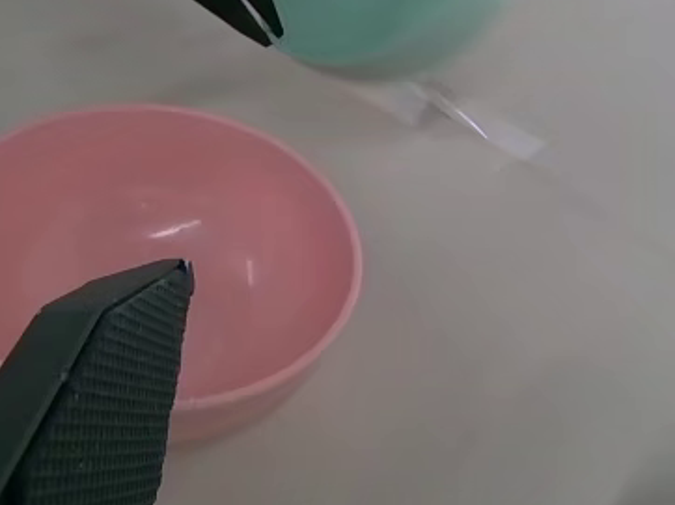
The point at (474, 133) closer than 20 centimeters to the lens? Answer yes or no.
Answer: no
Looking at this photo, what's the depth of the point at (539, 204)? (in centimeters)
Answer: Its depth is about 39.5 centimeters.
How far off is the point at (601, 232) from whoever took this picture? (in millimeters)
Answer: About 391 millimeters from the camera.
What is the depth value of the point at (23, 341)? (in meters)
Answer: Maybe 0.073 meters.
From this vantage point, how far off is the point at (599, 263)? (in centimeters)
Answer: That's 37.3 centimeters.
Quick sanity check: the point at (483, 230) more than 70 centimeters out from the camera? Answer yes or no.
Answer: no
